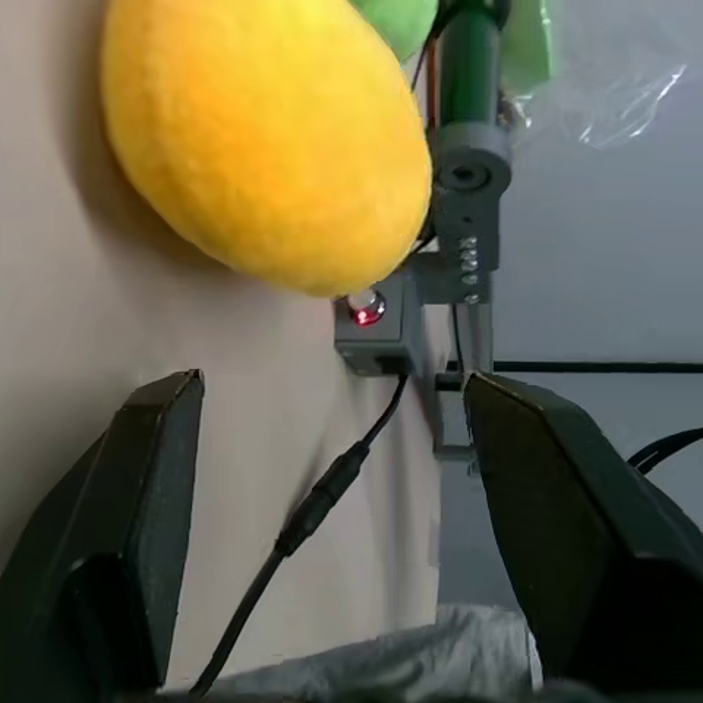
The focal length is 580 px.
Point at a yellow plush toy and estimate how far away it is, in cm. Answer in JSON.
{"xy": [264, 125], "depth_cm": 9.1}
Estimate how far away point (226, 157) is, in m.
0.09
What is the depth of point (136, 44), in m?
0.09
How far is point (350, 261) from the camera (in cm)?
11.2
